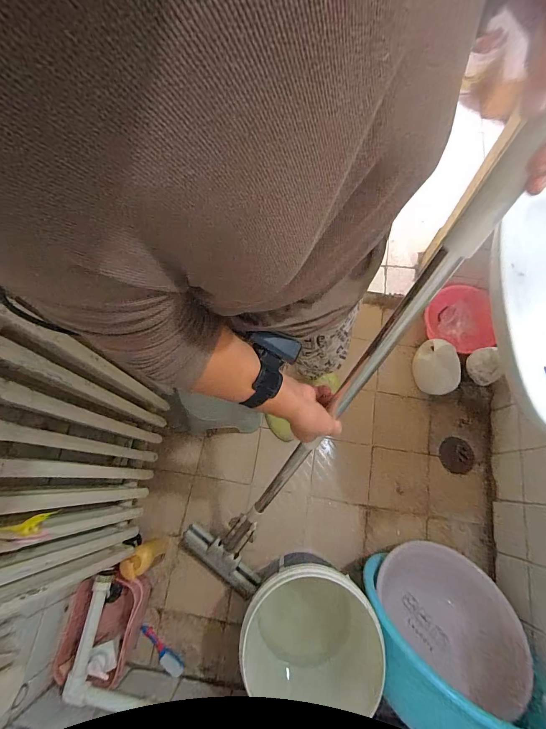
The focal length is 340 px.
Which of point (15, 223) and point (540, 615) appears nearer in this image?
point (15, 223)

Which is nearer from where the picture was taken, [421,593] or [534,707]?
[534,707]

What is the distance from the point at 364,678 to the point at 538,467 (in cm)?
72.9

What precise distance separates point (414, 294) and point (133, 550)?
970 millimetres

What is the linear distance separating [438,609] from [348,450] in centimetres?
51.4

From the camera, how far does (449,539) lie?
1.10 meters

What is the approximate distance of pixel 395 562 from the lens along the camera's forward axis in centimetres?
106.3

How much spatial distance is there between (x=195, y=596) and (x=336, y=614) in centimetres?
44.2

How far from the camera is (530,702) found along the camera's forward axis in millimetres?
791

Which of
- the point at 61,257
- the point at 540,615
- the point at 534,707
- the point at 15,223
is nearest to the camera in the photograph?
the point at 15,223

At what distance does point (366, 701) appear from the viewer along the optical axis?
822mm

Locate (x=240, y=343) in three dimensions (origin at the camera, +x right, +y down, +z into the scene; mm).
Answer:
(-38, -24, 391)

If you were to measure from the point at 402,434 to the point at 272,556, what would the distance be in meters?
0.62

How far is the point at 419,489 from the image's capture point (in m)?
1.18

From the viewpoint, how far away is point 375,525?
113.0 cm

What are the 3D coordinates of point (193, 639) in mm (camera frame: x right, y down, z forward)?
(-242, 838, 1029)

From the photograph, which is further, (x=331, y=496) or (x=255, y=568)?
(x=331, y=496)

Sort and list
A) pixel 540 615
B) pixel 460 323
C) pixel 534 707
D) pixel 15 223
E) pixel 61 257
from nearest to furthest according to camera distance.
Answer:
1. pixel 15 223
2. pixel 61 257
3. pixel 534 707
4. pixel 540 615
5. pixel 460 323

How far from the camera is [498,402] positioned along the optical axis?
44.64 inches

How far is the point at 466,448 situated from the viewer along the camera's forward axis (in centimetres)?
119.5

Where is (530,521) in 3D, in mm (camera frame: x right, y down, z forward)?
(724, 441, 948)

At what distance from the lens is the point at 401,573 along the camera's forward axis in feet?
3.44

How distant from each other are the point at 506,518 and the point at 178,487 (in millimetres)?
1055
